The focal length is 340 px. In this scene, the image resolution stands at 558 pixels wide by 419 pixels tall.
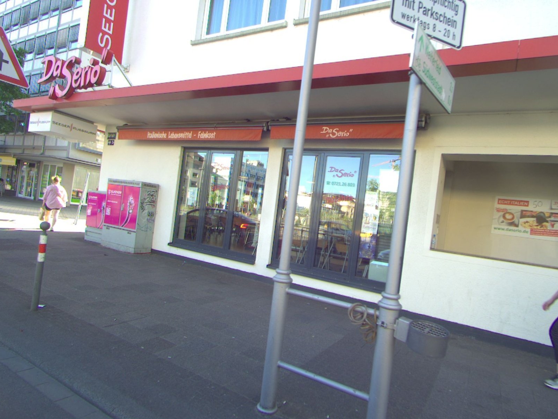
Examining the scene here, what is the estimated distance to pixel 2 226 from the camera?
11.2 meters

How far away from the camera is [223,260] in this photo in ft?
25.4

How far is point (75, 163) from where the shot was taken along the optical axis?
25.0 metres

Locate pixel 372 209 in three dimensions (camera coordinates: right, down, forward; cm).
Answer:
(170, 0, 610)

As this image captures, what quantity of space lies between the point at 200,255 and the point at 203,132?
2711mm

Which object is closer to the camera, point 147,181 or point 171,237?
point 171,237

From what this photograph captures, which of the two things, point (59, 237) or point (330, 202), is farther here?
point (59, 237)

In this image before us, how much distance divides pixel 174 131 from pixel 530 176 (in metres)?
7.66

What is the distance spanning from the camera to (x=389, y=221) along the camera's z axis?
5.89 meters

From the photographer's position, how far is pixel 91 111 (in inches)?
360

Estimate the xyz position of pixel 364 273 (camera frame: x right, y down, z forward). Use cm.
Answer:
(173, 123, 680)

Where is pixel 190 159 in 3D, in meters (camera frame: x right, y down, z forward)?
(-2.25, -1.24, 9.03)

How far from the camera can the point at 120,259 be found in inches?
312

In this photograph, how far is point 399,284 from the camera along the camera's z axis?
5.71 meters

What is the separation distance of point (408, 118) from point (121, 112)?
8.24m

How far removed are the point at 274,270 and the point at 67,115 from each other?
7432 mm

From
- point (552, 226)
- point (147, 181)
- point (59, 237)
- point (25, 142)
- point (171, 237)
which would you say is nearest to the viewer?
point (552, 226)

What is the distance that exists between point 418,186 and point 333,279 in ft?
7.06

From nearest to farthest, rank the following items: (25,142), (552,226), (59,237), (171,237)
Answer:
(552,226)
(171,237)
(59,237)
(25,142)

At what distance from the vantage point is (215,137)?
299 inches

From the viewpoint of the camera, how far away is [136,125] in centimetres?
945

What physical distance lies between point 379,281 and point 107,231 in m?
7.09
